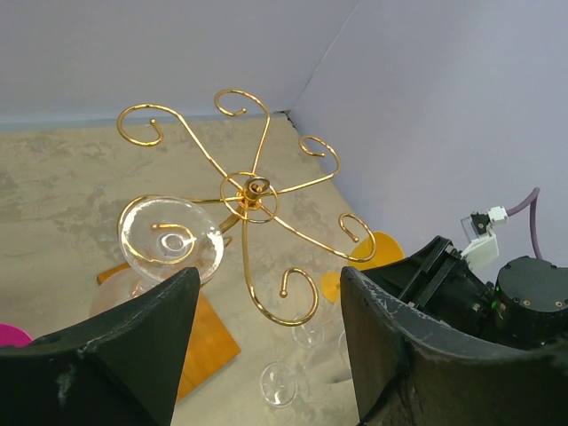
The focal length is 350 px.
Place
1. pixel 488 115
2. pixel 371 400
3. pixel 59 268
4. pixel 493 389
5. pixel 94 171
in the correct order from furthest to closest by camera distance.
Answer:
1. pixel 488 115
2. pixel 94 171
3. pixel 59 268
4. pixel 371 400
5. pixel 493 389

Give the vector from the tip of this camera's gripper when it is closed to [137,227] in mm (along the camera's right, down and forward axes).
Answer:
(-91, -17, 76)

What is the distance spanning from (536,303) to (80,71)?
721 mm

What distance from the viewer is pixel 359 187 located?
3.023ft

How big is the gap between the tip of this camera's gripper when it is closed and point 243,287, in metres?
0.493

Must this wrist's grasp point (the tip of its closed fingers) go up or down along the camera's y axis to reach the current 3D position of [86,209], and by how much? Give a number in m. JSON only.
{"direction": "up", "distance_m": 0.036}

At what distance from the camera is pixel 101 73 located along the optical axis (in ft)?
2.022

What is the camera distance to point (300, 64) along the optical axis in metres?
0.890

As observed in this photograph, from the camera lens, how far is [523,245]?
67.2cm

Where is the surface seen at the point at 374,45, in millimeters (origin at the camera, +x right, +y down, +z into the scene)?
(203, -400, 805)

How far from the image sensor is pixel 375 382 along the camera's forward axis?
0.092m

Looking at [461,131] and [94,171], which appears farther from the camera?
[461,131]

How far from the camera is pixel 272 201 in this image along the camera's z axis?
2.565ft

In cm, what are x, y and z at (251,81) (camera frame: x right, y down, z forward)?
(-9.1, -33.2, 84.7)

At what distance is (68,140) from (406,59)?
2.321 feet

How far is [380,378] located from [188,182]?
659 mm

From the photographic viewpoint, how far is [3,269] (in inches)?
18.25

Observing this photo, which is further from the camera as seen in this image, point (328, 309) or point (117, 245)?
point (328, 309)

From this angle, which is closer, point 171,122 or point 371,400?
point 371,400

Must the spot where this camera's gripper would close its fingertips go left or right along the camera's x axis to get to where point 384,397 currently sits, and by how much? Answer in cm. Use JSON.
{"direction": "right", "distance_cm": 3.2}

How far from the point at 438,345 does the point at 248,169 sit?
2.478ft

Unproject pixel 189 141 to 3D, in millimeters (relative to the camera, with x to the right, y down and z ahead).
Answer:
(-218, -164, 760)

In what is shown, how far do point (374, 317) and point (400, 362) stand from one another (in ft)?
0.065

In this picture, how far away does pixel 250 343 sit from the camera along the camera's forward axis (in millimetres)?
573

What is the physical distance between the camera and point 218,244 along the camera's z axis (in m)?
0.241

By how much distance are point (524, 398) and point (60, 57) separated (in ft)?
2.326

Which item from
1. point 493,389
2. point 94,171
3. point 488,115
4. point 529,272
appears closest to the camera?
point 493,389
